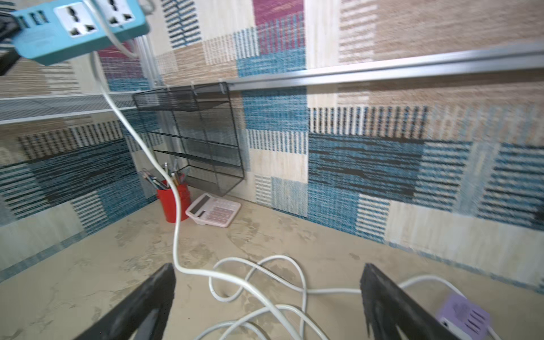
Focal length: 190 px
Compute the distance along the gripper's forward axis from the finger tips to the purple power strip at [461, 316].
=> 11.1 cm
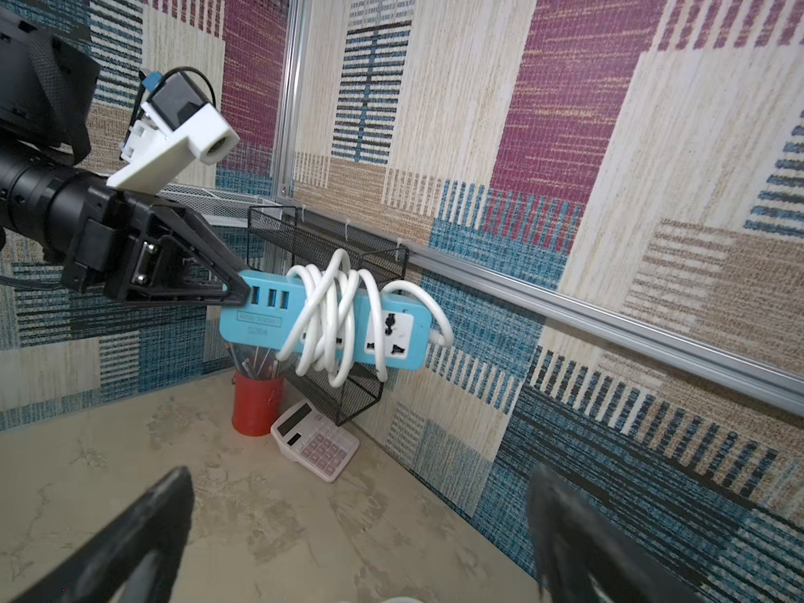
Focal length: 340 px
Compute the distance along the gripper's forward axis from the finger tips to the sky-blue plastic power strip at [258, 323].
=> 16.1 cm
